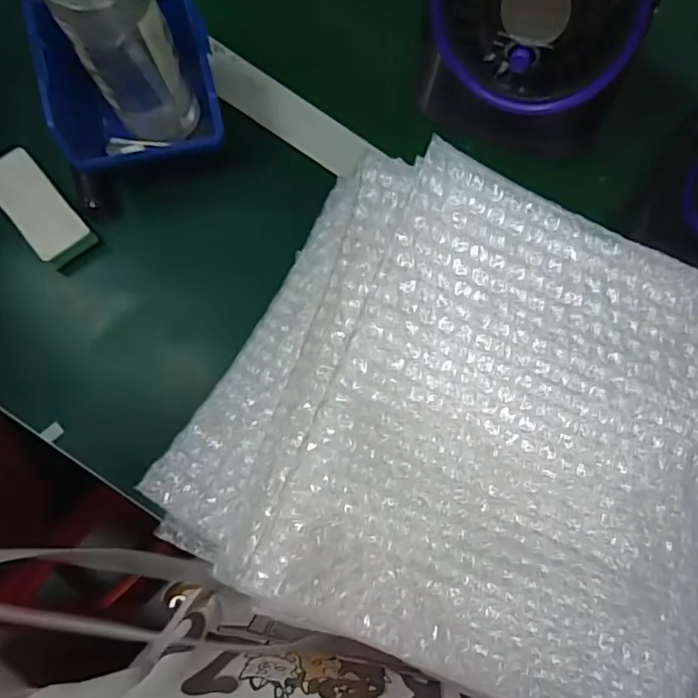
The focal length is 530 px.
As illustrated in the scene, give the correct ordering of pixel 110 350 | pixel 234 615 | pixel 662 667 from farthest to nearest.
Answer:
pixel 110 350 → pixel 234 615 → pixel 662 667

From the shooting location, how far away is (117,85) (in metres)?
0.443

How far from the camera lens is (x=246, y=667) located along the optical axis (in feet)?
0.880

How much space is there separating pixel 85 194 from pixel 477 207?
32.0 centimetres

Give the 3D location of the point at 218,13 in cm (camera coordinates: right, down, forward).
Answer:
(-16.9, -44.9, 86.6)

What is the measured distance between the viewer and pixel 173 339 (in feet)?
1.487

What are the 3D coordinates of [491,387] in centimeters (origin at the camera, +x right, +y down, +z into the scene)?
(8.1, 2.2, 28.9)

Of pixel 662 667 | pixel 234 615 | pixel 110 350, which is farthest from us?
pixel 110 350

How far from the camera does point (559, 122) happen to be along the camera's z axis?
1.494ft

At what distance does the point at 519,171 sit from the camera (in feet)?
1.587

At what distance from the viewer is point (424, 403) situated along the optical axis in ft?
0.956

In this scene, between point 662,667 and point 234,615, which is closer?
point 662,667

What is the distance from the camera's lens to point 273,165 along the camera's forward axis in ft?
1.600

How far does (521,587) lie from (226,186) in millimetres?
389

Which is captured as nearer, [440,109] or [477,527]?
[477,527]

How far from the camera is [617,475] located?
0.891 feet

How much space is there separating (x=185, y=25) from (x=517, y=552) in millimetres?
431

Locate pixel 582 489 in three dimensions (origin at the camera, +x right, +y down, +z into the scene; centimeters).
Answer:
(13.1, 7.8, 27.2)

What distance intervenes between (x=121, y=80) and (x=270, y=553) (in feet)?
1.157

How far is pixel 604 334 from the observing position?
0.928 feet

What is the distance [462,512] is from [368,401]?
8.0 centimetres

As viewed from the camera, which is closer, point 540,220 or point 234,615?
point 540,220

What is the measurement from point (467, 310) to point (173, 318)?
0.261 m
